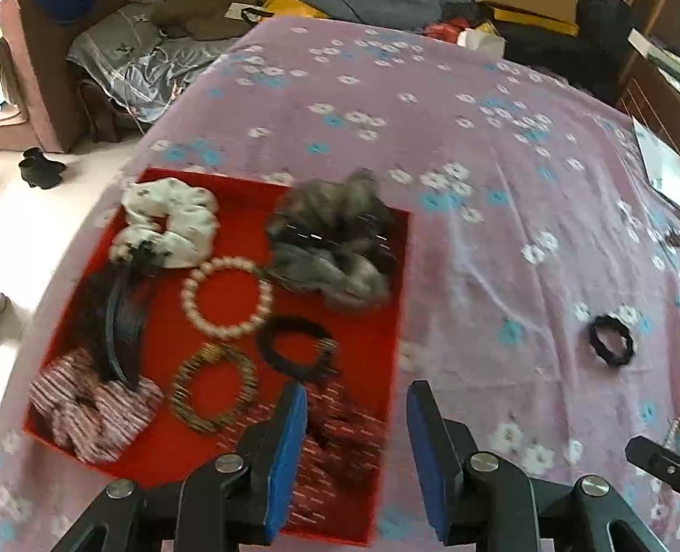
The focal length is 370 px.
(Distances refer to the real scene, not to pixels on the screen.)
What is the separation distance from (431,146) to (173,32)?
1.496 meters

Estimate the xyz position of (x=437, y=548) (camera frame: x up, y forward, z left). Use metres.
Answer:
(-0.173, 0.184, -0.060)

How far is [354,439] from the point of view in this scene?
0.187 m

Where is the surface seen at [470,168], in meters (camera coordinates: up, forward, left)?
(0.117, 0.373, -0.140)

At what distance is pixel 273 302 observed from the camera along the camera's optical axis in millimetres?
261

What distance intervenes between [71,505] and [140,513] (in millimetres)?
202

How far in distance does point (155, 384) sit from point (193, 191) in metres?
0.152

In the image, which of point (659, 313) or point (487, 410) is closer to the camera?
point (487, 410)

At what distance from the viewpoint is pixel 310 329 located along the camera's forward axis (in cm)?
25.3

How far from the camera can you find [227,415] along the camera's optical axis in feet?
0.700

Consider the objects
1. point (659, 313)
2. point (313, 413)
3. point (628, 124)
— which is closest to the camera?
point (313, 413)

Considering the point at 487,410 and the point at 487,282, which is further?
the point at 487,282

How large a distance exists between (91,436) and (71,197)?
156.6 cm

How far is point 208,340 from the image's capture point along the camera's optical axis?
0.242 m

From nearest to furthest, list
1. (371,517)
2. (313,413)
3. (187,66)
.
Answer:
(371,517)
(313,413)
(187,66)

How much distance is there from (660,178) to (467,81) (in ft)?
1.197

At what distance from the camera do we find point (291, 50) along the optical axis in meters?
0.482

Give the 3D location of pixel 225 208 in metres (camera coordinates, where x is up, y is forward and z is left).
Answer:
(0.057, 0.299, 0.096)

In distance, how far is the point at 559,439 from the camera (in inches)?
8.93

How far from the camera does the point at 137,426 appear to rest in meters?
0.193

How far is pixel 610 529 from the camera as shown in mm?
46

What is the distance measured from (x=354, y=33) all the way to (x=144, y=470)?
0.656 m

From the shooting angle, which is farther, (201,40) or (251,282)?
(201,40)
